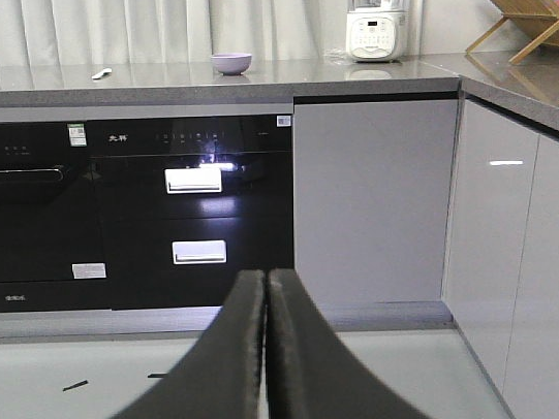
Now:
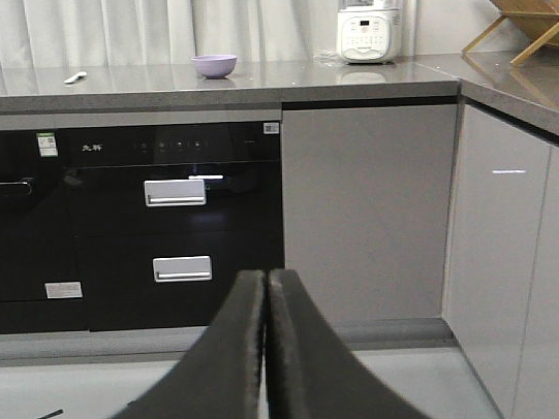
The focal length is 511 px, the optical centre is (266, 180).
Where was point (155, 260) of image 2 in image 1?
[174, 244]
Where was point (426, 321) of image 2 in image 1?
[427, 304]
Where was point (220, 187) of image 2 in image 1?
[235, 175]
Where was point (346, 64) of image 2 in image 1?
[354, 62]
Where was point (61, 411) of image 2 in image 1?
[86, 381]
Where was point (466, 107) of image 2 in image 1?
[466, 102]
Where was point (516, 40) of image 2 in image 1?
[516, 40]
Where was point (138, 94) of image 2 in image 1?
[161, 88]
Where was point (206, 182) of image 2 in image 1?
[222, 170]
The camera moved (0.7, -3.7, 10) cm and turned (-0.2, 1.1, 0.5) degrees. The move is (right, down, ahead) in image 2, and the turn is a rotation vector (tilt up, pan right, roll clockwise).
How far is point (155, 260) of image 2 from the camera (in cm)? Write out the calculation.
Same point in image 1: (174, 244)
Lens distortion: small
With the camera's turn undone = (174, 244) rotated by (0.2, -1.1, -0.5) degrees = (164, 243)
Parallax in y = 243 - 260 = -17 px
Pixels from centre = 243 - 180 = 63 px
Depth = (focal length × move down - pixels from centre × move ahead) / parallax = (511 × (-3.7) - 63 × 10) / (-17) = (-1890.7 - 630) / (-17) = -2520.7 / (-17) = 148.3 cm
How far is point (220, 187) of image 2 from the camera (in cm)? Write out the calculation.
Same point in image 1: (235, 175)
Lens distortion: small
With the camera's turn undone = (235, 175) rotated by (0.2, -1.1, -0.5) degrees = (225, 174)
Parallax in y = 174 - 187 = -13 px
Pixels from centre = 174 - 180 = -6 px
Depth = (focal length × move down - pixels from centre × move ahead) / parallax = (511 × (-3.7) - (-6) × 10) / (-13) = (-1890.7 - (-60)) / (-13) = -1830.7 / (-13) = 140.8 cm
